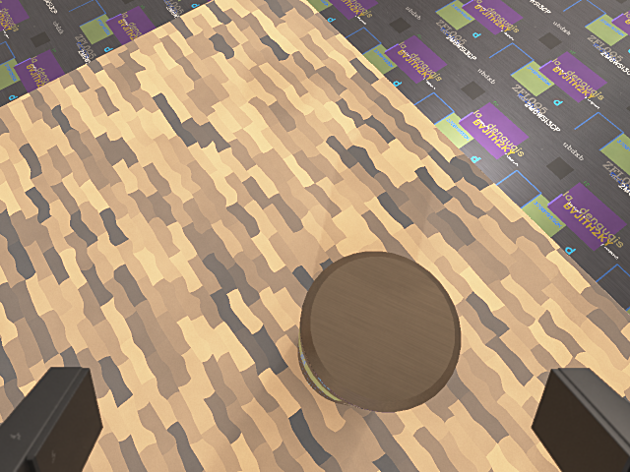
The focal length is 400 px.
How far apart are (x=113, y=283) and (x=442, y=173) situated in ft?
0.888

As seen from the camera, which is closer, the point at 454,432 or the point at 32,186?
the point at 454,432

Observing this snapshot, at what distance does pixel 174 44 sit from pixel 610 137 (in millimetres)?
1200

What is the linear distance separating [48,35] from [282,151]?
1.313 metres

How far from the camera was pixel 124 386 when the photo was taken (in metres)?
0.262

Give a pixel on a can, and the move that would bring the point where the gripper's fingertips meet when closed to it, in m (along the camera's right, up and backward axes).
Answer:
(378, 333), offset (0.024, -0.001, -0.070)

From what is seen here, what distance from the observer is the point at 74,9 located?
49.00 inches

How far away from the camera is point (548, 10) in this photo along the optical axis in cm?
131.4

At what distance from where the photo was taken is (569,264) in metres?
0.313

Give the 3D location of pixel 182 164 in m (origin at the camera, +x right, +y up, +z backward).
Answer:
(-0.111, 0.059, -0.327)

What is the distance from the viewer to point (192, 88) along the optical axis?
14.04 inches

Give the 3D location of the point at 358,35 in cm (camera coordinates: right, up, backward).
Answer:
(12.9, 61.2, -124.7)

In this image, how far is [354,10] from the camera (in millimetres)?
1286

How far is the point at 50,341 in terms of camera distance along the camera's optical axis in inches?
10.63

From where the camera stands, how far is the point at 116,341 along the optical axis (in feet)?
0.895

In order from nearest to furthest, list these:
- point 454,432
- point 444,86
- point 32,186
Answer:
point 454,432 → point 32,186 → point 444,86

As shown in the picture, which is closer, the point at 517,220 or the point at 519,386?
the point at 519,386

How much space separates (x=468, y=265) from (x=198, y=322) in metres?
0.201
